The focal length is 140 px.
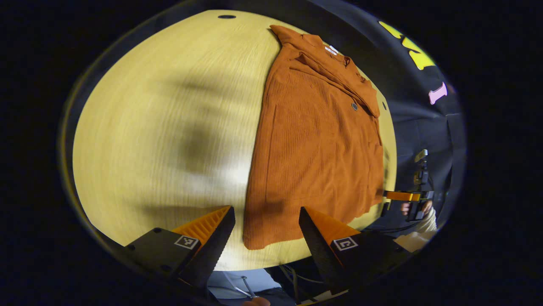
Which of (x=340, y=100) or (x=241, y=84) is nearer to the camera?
(x=241, y=84)

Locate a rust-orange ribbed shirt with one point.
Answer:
[318,140]

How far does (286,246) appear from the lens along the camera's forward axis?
17.1 cm

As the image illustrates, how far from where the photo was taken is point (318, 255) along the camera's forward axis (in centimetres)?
6.9

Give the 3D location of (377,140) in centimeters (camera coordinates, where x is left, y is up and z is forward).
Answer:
(-30.5, 5.2, 30.1)

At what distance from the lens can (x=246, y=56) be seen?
0.521ft

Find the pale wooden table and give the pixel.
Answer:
(169,128)

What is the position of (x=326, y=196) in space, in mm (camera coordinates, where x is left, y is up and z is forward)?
(-83, -70, 185)

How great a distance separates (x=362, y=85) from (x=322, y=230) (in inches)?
18.52

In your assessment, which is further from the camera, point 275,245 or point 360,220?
point 360,220

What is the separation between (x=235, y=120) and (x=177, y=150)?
7.8 centimetres

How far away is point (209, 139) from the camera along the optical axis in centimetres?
13.6

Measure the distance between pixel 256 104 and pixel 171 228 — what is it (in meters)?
0.206

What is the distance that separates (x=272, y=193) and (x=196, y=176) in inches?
3.54

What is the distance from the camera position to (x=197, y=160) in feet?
0.424

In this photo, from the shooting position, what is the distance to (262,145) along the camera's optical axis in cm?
15.3

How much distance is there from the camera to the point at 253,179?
14.8 cm

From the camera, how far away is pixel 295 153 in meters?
0.169
